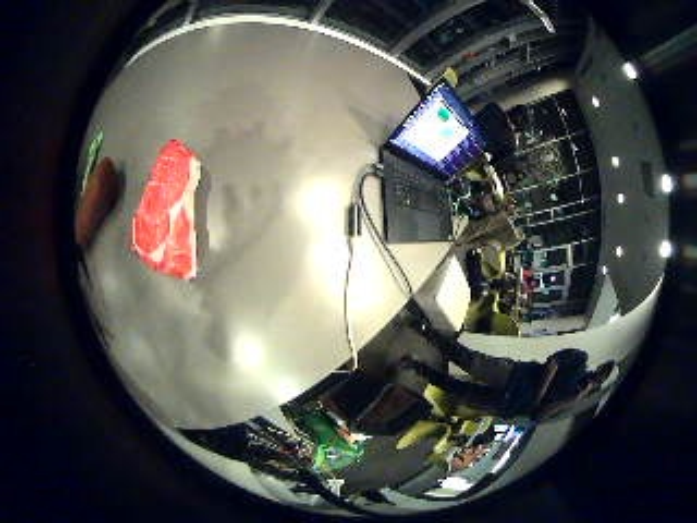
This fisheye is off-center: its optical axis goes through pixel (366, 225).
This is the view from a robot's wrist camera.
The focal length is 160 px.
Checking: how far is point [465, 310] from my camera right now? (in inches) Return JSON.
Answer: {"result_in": 50.4}
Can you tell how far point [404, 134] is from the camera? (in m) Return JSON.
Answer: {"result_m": 0.388}
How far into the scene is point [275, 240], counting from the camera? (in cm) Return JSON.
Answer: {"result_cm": 22.7}
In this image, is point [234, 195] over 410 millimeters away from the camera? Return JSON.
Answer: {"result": false}
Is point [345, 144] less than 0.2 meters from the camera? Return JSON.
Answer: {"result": false}
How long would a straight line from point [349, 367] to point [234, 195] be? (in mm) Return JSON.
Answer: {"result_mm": 1035}
